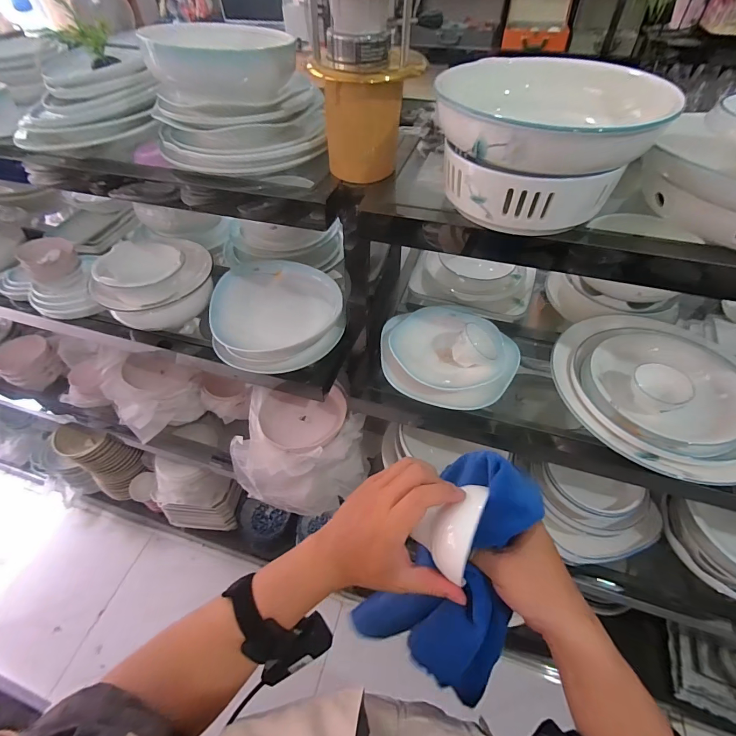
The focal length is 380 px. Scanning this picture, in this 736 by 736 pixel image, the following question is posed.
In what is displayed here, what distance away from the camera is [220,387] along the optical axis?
1.09 meters

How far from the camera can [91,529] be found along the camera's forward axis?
1.66 metres

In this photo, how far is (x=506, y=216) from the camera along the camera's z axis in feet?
1.67

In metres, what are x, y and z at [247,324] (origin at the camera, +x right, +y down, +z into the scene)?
(-0.295, -0.107, 0.939)

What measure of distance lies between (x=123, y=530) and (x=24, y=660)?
469mm

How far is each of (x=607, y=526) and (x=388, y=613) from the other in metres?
0.67

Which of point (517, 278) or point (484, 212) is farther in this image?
point (517, 278)

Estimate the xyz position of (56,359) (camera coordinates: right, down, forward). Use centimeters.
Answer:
(-103.9, -2.8, 128.2)

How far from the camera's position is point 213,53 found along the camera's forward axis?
61.1 cm

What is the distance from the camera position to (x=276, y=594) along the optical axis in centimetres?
35.0

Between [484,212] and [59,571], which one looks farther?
[59,571]

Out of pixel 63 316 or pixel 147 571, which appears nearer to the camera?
pixel 63 316

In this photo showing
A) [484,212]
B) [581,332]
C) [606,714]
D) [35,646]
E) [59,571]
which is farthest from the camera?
[59,571]

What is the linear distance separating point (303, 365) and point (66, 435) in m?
1.09

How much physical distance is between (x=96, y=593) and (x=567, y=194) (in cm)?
198.2

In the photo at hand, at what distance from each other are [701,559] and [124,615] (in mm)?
1867

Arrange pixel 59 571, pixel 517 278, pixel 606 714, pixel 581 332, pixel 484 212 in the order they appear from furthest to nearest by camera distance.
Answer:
pixel 59 571
pixel 517 278
pixel 581 332
pixel 484 212
pixel 606 714

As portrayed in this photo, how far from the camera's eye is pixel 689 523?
844 mm

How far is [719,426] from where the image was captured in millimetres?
651

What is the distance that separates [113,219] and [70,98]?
602 millimetres

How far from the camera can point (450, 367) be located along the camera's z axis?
0.78 metres

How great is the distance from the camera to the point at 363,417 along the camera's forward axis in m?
0.88

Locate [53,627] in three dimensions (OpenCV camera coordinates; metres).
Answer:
(-1.150, 0.949, 1.404)
